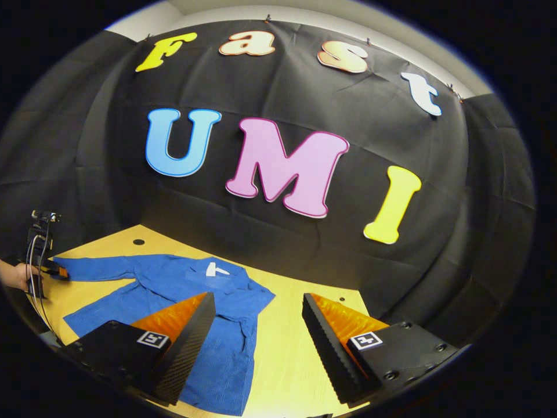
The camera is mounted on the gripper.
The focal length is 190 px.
From the wooden table at (287, 348), how far is the blue ribbed garment at (171, 284)? Give it in cm. Answer: 38.9
Guess how far the blue ribbed garment at (171, 284) is from the lens. Give it in cm. Answer: 43.7
Tell me how far it is between the surface at (240, 280) and the surface at (180, 136). Give it in cm. Answer: 63.8
From the camera, how far is the surface at (345, 154)? Give it in cm. Answer: 54.4
